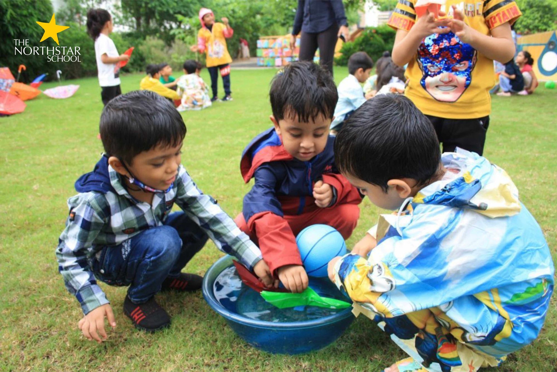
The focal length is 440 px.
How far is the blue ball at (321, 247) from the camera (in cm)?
208.8
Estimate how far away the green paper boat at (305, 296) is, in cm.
191.1
